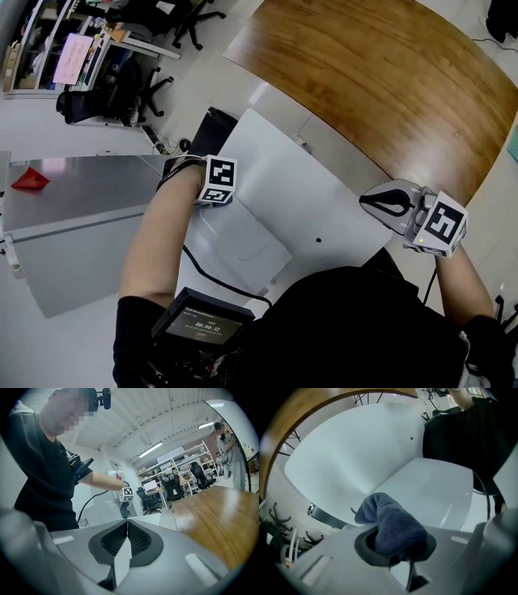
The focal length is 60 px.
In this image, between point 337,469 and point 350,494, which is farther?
point 350,494

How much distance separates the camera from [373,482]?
0.209m

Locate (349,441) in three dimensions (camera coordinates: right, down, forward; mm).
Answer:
(-106, -129, 114)

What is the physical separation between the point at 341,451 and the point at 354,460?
44 millimetres

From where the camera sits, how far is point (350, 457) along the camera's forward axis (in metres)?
0.134

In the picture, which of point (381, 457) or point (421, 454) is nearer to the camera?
point (381, 457)

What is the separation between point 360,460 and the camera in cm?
15.4

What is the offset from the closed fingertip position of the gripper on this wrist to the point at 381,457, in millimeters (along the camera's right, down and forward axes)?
(-41, -165, 77)

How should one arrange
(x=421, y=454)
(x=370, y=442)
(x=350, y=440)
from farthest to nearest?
(x=421, y=454) > (x=370, y=442) > (x=350, y=440)

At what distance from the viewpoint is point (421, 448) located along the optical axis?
273 mm

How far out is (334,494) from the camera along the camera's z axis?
143mm

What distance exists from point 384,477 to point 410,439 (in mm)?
207

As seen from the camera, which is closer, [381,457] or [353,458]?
[353,458]

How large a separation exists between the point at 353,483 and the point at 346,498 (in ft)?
0.187

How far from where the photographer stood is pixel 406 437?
0.658 feet

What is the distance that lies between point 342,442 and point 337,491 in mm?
135

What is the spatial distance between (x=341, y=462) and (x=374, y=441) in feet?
0.368

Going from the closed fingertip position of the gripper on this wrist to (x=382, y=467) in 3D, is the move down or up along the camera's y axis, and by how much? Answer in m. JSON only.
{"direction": "up", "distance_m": 0.134}

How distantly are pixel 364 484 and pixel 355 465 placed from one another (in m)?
0.063

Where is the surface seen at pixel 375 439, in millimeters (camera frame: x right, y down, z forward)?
(-46, -155, 150)

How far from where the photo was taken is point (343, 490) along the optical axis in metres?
0.156

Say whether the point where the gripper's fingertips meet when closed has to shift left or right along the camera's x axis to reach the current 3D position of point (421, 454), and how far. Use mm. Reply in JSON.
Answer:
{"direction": "right", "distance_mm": 165}

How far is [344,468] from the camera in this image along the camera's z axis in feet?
0.451

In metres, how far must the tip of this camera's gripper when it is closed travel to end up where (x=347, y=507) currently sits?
0.175

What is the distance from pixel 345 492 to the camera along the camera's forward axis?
0.162 m

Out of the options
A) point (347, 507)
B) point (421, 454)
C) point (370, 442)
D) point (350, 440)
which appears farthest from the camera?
point (421, 454)

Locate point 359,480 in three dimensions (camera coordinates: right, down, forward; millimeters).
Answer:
(-99, -31, 176)
